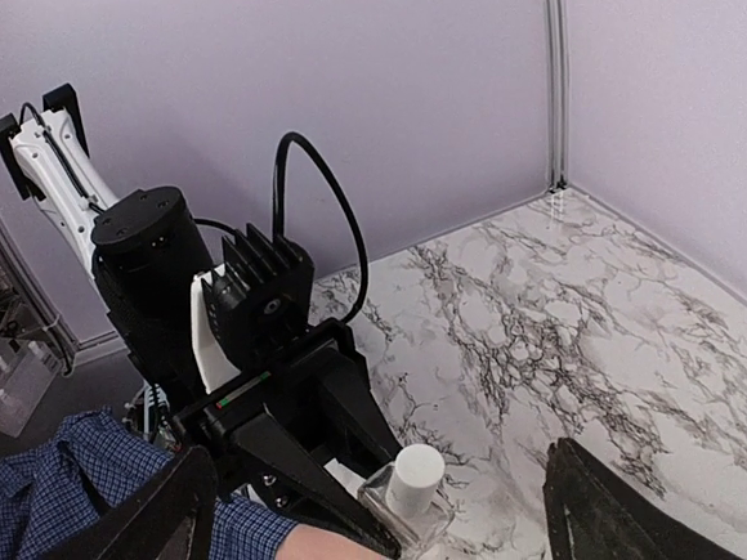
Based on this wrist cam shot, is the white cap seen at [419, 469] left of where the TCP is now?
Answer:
no
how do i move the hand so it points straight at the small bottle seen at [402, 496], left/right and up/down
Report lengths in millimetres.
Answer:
right: 8, then down: 42
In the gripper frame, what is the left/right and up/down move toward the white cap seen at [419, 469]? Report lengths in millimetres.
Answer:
right: 12, then down: 29
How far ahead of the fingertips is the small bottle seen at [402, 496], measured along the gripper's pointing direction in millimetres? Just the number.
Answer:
19
